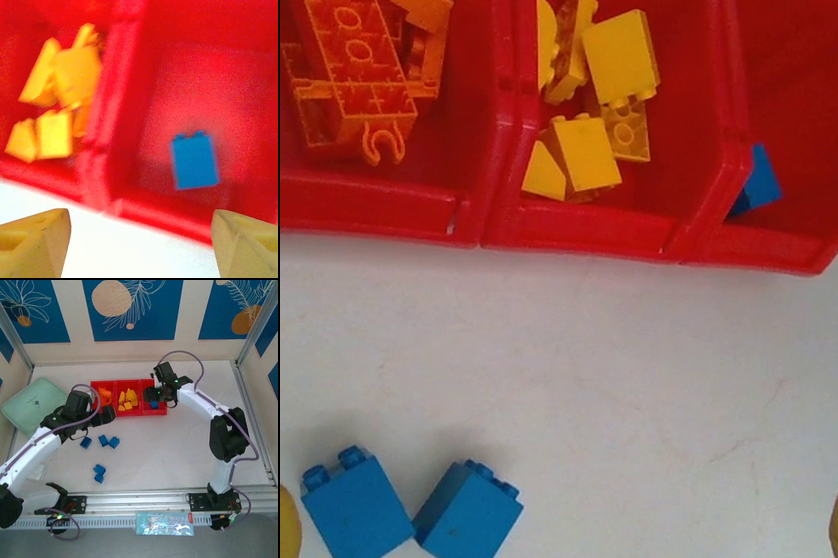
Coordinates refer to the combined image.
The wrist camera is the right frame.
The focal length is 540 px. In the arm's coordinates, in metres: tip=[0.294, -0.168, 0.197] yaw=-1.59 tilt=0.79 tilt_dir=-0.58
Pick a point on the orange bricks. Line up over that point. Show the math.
Orange bricks: pixel (357, 56)
Spot straight below the gripper: (384, 455)
Offset right in the image ≈ -0.028 m
Offset up in the image ≈ 0.164 m
Image right, in the arm's axes = (cos(yaw), sin(yaw)) = (cos(-1.59), sin(-1.59)) = (-0.019, -1.000)
Image up, in the arm's axes = (-sin(yaw), cos(yaw)) = (1.000, -0.019)
Move = offset right × image right + offset up × image up = -0.028 × (-0.019, -1.000) + 0.164 × (1.000, -0.019) = (0.165, 0.025) m
New position = tip + move = (0.294, -0.168) + (0.165, 0.025) = (0.459, -0.143) m
Length of the move = √(0.165² + 0.025²) = 0.167 m
Lined up before moving (within 0.02 m)? 0.167 ≥ 0.02, so no
